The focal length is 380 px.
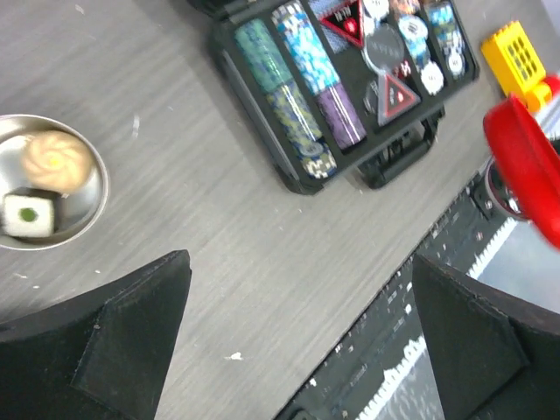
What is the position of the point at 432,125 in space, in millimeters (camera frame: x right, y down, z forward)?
(215, -119, 517)

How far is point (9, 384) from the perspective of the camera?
0.06 metres

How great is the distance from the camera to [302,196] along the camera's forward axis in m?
0.49

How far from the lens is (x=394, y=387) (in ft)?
1.82

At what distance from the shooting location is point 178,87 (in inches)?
16.99

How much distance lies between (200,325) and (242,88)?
0.27 metres

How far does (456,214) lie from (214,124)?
40.0 cm

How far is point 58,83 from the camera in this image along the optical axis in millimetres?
391

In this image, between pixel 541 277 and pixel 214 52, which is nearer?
pixel 214 52

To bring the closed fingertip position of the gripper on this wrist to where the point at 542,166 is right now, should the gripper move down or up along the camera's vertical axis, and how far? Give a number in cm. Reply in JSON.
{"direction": "up", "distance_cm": 4.1}

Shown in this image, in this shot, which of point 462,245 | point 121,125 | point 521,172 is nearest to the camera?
point 521,172

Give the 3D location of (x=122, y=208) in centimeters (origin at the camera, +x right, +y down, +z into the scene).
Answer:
(-16.9, -0.1, 41.7)

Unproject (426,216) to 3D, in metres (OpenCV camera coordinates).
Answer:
(0.226, 0.010, 0.568)

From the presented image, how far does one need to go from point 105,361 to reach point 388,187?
0.50 m

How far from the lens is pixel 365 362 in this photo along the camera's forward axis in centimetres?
53.6

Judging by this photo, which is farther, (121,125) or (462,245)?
(462,245)

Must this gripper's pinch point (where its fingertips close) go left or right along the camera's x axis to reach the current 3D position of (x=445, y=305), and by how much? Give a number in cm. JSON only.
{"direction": "right", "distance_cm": 4.1}

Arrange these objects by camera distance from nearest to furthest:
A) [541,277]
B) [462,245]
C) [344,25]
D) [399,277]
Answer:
1. [344,25]
2. [399,277]
3. [462,245]
4. [541,277]

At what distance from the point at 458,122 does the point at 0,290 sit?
0.63 meters

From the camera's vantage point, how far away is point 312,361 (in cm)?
50.8

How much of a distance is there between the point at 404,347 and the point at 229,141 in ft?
1.30

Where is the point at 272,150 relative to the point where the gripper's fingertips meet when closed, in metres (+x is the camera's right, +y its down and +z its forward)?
(-0.016, -0.088, 0.289)

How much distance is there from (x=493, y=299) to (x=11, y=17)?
1.531 ft

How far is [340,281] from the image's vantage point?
0.52 meters

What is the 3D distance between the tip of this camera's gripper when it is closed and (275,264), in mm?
337

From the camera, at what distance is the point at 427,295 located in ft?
0.41

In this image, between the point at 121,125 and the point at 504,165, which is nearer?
the point at 504,165
